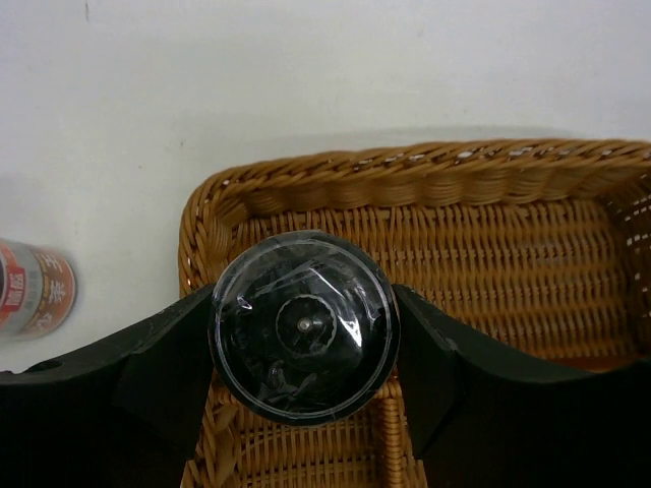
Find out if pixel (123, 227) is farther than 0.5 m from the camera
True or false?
False.
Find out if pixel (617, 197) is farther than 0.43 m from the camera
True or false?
False.
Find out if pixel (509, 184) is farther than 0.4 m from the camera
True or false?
False.
